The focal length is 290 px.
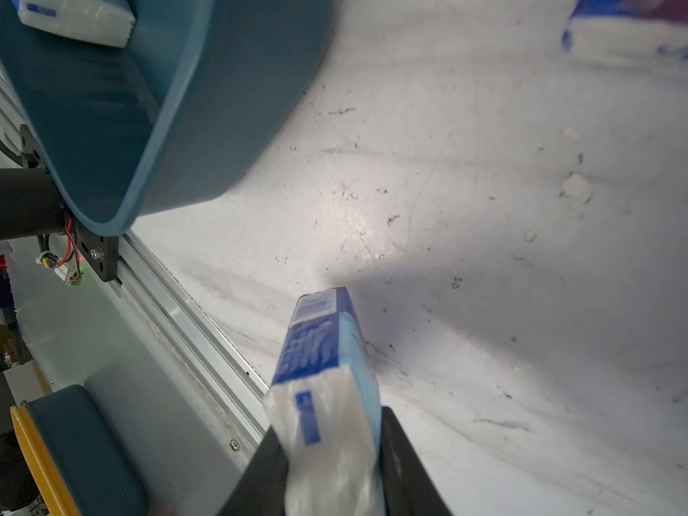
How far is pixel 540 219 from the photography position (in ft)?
0.326

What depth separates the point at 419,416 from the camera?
0.142 m

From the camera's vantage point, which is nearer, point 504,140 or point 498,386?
point 504,140

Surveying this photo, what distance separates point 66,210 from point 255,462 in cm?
35.1

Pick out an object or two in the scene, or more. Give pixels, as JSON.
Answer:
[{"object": "light-blue pack", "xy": [321, 356]}]

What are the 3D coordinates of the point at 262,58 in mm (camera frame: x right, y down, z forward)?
(-26, -59, 92)

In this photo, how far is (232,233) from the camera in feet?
0.602

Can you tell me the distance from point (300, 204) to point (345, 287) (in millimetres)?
46

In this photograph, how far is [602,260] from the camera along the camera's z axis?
0.093 meters

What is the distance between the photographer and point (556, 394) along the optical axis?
0.109 m

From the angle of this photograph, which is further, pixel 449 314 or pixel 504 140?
pixel 449 314

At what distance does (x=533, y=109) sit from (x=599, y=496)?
0.433 ft

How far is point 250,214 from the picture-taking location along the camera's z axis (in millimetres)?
171

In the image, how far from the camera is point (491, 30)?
0.094m

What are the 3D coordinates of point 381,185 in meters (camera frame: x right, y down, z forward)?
(0.016, -0.029, 0.125)

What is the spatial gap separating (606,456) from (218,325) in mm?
220

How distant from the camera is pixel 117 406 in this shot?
38.1 centimetres

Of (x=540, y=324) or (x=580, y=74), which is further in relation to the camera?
(x=540, y=324)
